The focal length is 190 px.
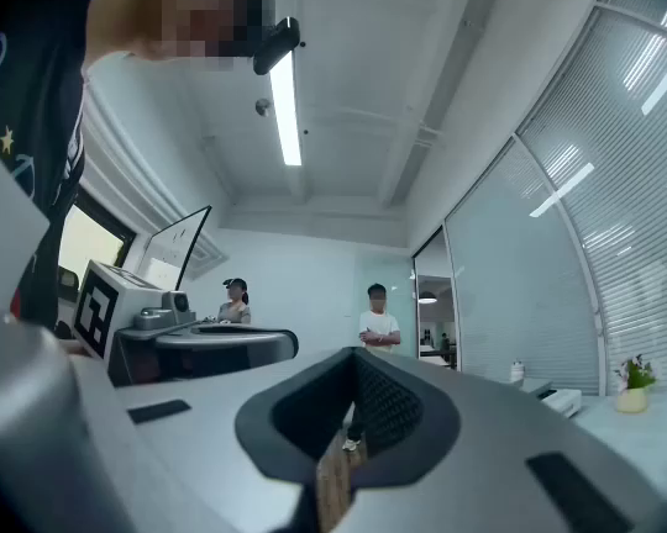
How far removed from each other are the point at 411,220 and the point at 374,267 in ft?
3.351

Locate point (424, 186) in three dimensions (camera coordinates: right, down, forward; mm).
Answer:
(1316, -1166, 2387)

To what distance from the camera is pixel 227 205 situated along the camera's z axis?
324.3cm

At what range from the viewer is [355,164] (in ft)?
8.801

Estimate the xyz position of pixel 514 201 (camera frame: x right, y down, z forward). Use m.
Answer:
(1.205, -0.425, 0.873)

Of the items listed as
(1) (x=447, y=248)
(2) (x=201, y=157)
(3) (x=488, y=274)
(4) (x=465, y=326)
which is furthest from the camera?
(2) (x=201, y=157)

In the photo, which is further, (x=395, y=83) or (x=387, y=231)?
(x=387, y=231)

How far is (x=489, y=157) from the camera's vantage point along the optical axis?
103.9 centimetres

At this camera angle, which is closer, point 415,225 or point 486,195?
point 486,195

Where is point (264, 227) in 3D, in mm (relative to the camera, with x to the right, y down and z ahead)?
(-1206, -668, 3160)

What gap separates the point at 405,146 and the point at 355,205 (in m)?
1.438

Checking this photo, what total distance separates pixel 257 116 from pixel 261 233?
1764 mm

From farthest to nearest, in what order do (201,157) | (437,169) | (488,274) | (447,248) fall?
(201,157) > (437,169) > (447,248) > (488,274)

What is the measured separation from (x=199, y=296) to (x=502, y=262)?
12.269 feet

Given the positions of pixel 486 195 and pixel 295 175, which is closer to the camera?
pixel 486 195

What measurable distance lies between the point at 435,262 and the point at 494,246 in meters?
1.682

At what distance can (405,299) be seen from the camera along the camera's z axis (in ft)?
8.367

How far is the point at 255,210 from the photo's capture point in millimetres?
3281

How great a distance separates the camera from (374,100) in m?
1.678

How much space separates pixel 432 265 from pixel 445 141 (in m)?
1.873

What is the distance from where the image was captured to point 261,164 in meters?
2.725

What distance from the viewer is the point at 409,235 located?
9.516 ft

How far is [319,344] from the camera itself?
2438 millimetres
